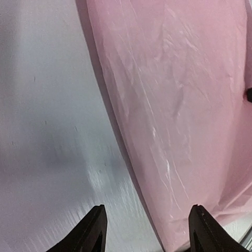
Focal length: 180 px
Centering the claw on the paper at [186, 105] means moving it 3.4 cm right and 3.0 cm up.
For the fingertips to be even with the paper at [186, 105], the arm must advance 9.6 cm.
